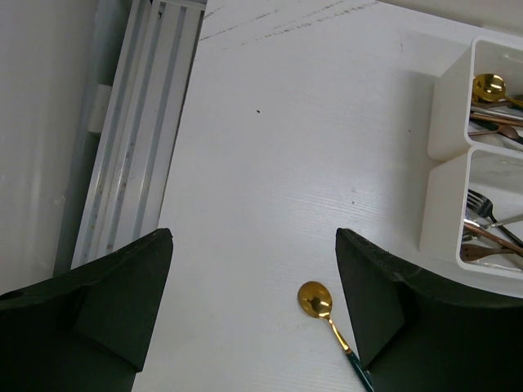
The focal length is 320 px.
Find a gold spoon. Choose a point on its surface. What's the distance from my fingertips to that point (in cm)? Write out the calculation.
Where the fingertips would meet: at (251, 235), depth ≈ 14.9 cm
Gold spoon: at (489, 87), depth ≈ 45.0 cm
Ahead = object depth − fingertip depth = 45.0 − 14.9 = 30.1 cm
Right of the fingertips ≈ 32.6 cm
Down from the fingertips ≈ -17.7 cm
Straight-line distance = √(ahead² + right² + down²) = √(30.1² + 32.6² + (-17.7)²) = 47.8 cm
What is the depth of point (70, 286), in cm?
8.1
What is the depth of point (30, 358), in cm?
6.1
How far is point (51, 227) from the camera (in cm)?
42.8
